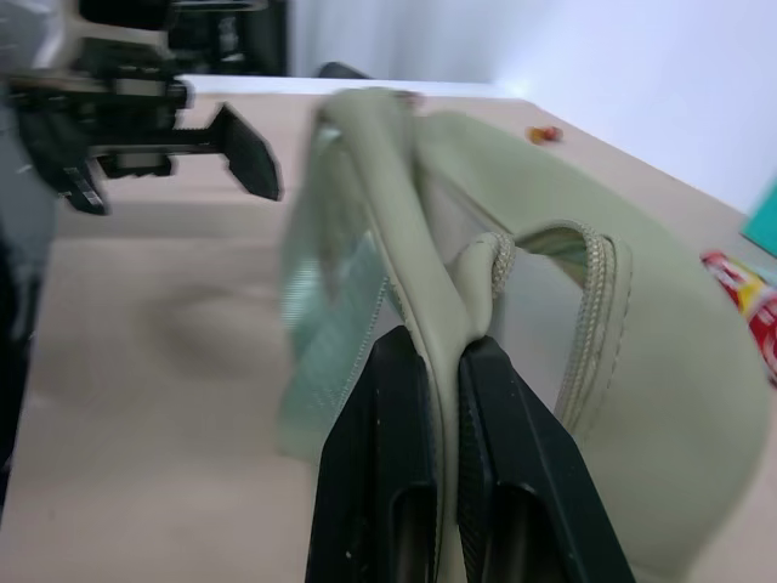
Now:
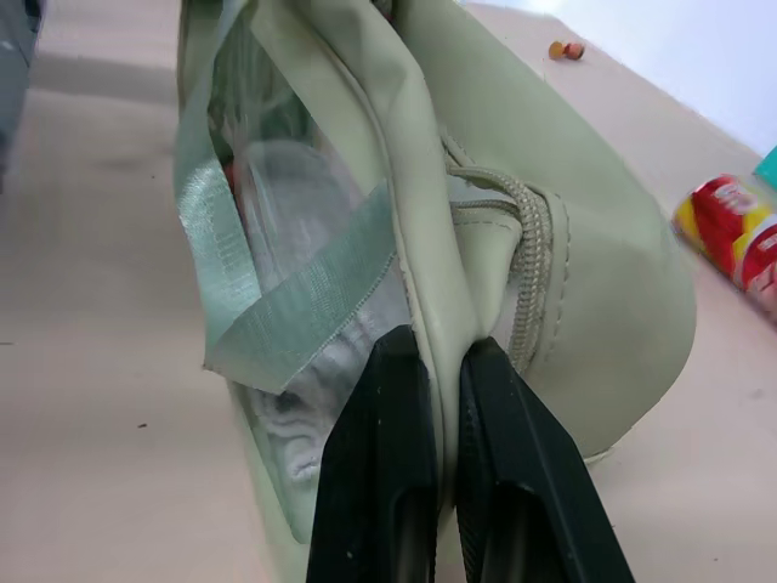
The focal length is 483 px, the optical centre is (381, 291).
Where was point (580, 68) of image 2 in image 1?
[565, 149]
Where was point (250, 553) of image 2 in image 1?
out of view
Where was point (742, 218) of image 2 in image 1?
[737, 293]
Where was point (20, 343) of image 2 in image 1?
[65, 511]
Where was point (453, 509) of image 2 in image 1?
on the gripper
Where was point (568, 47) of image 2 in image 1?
[548, 132]
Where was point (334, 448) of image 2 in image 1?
on the gripper
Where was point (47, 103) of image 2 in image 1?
[76, 255]
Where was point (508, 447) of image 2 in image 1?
on the gripper
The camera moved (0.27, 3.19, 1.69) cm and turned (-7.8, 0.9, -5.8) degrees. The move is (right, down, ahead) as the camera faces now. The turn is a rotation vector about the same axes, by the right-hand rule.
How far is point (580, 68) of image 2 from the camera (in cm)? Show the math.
Same point in image 1: (565, 149)
Lens distortion: small
With the camera's turn undone = (565, 149) rotated by (7.8, -0.9, 5.8) degrees = (582, 96)
Parallax in y = 96 − 68 = 28 px
Pixels from centre = 96 − 291 = -195 px
Depth = (focal length × move down − pixels from centre × move ahead) ÷ parallax = (483 × 3.19 − (-195) × 1.69) ÷ 28 = (1540.77 − (-329.55)) ÷ 28 = 1870.32 ÷ 28 = 66.8 cm
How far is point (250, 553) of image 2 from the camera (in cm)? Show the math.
Same point in image 1: out of view, so can't triangulate
Estimated depth ≈ 16.8 cm
